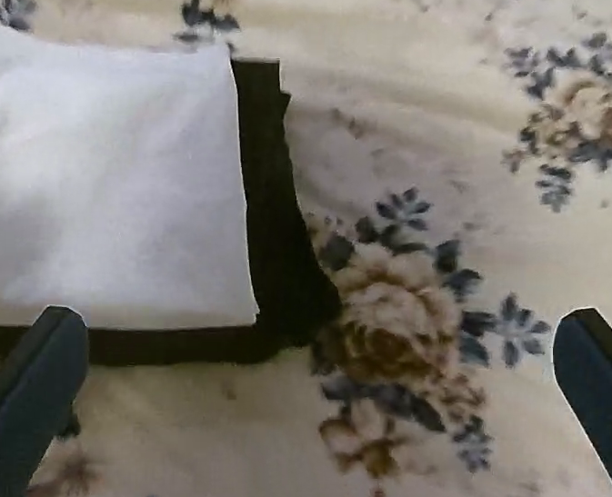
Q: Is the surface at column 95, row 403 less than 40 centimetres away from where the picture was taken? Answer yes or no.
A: Yes.
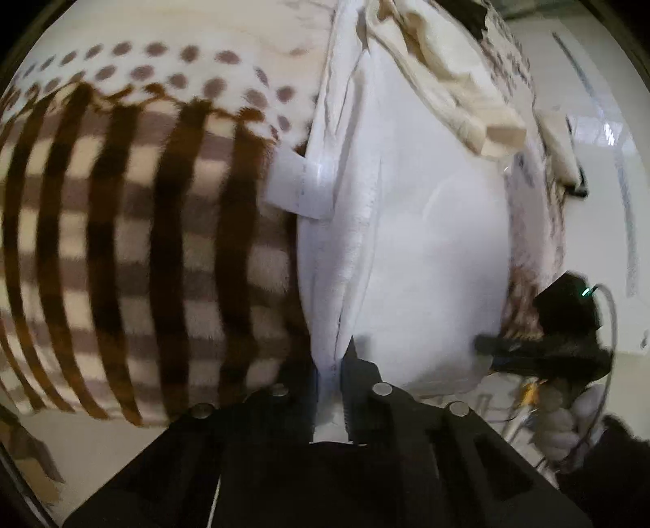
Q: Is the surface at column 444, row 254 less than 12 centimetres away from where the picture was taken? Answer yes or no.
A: No.
